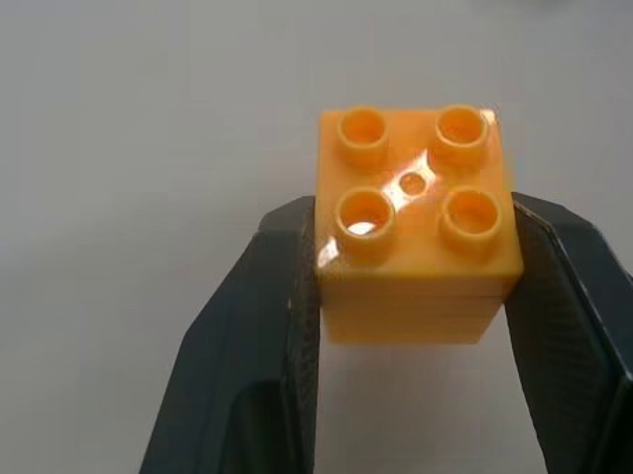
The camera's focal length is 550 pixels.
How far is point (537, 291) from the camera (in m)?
0.078
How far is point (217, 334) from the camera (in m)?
0.064
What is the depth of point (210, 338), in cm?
6.4
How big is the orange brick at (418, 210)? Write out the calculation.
Actual size ~ 4.2 cm
Edges: (417, 110), (420, 343)
Apparent size = sqrt((420 - 417)**2 + (343 - 110)**2) = 233 px
